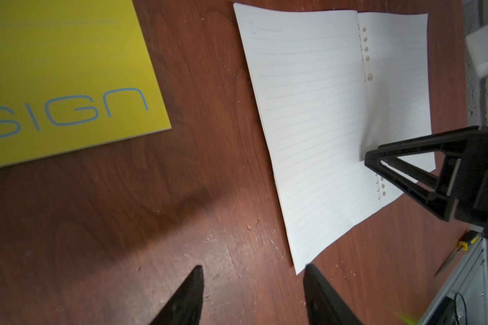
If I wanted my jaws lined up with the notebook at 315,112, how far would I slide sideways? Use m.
From here, 0.06 m to the right.
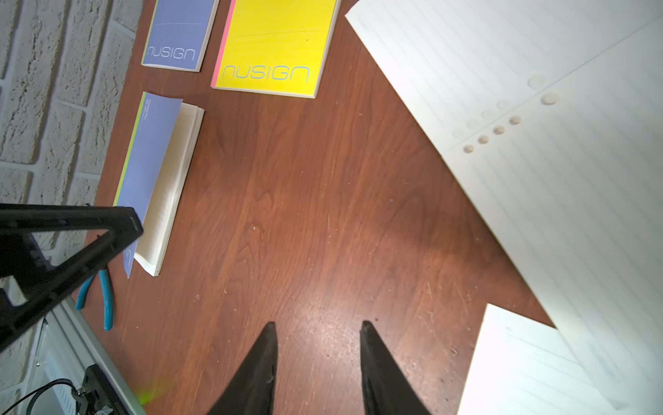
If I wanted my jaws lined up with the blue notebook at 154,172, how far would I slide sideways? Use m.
From here, 0.22 m to the left.
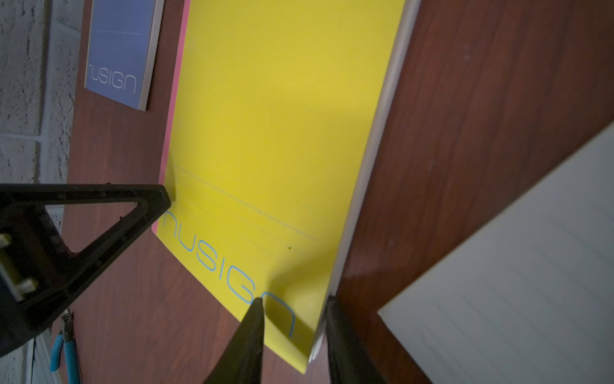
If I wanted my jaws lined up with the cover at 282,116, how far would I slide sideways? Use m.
From here, 0.01 m to the left.
